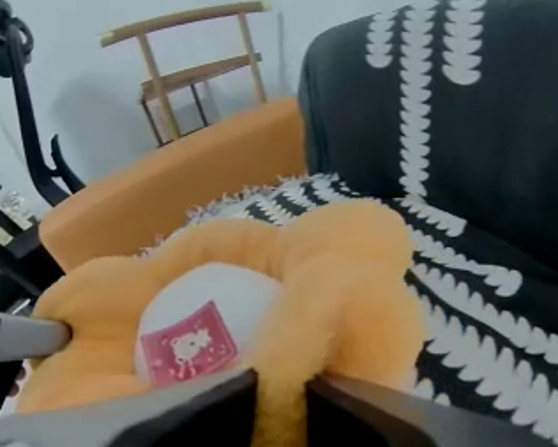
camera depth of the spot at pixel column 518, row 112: 206 millimeters.
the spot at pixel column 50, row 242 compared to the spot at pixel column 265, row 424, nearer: The spot at pixel column 265, row 424.
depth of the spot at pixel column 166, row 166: 448 millimeters.
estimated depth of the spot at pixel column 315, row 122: 502 millimeters.
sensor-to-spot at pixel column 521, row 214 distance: 239 millimeters.
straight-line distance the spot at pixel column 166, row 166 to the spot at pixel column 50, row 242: 251 millimeters.
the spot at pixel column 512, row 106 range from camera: 209 millimeters.
